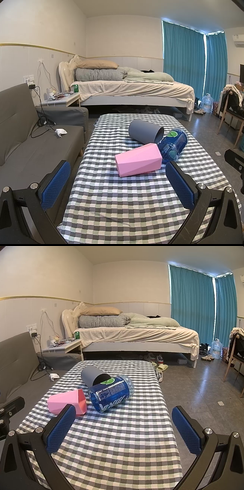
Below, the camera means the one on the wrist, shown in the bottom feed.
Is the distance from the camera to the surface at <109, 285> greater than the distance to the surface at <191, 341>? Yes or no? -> Yes
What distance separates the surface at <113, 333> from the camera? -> 5.3 feet
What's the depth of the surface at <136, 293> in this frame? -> 8.4 feet
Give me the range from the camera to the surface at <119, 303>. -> 8.9 feet
